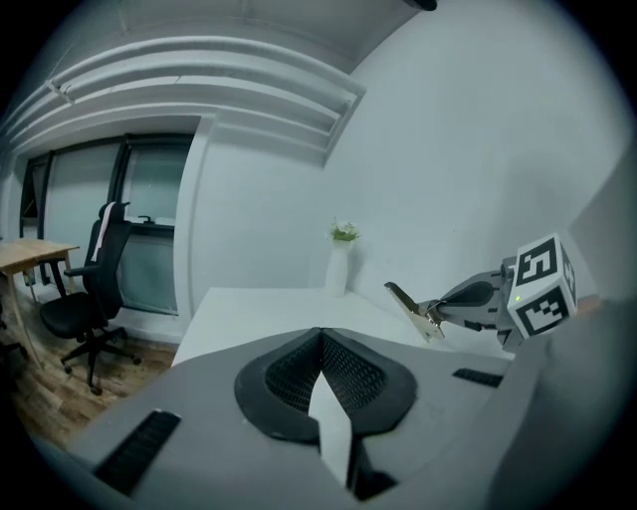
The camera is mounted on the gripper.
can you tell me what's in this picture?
a fisheye view of a white room with a gripper in the foreground, a white table with a vase of flowers, another gripper-like device on the right, and a desk and office chair by a window on the left.
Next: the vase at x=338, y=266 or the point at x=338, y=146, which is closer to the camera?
The vase at x=338, y=266 is the nearer one.
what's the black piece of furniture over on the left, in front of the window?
an office chair
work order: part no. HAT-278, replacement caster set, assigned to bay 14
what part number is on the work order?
the part number is HAT-278.
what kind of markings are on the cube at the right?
black and white square marker patterns
